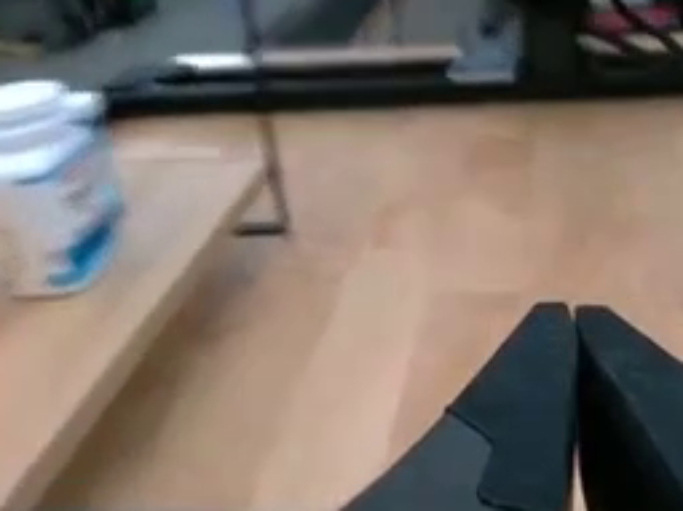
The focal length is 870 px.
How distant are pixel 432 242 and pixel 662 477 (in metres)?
0.419

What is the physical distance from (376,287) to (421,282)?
0.93 inches

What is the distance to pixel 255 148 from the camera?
0.648m

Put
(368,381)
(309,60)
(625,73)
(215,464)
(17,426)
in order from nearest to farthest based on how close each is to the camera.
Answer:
(17,426) < (215,464) < (368,381) < (625,73) < (309,60)

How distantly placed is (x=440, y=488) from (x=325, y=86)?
0.660 m

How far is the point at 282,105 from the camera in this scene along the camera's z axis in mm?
713

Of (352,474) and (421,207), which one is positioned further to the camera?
(421,207)

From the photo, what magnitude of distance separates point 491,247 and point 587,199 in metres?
0.078

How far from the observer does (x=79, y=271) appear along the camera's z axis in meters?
0.389

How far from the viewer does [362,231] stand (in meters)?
0.509

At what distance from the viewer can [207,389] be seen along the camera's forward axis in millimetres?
395

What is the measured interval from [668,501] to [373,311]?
36.5 cm

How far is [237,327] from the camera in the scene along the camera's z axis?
436 mm

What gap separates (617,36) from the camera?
26.03 inches

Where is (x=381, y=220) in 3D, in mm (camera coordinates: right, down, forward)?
(25, -21, 516)

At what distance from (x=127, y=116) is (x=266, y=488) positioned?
1.567ft

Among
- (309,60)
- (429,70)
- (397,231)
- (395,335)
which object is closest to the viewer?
(395,335)

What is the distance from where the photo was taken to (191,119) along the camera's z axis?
72.1 centimetres

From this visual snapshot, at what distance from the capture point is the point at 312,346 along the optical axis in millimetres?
412

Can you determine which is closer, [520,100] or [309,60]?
[520,100]

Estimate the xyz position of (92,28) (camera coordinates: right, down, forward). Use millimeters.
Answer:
(-1156, -1082, 4275)

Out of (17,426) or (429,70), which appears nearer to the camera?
(17,426)

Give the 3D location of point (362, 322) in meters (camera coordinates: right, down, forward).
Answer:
(0.012, 0.032, 0.424)
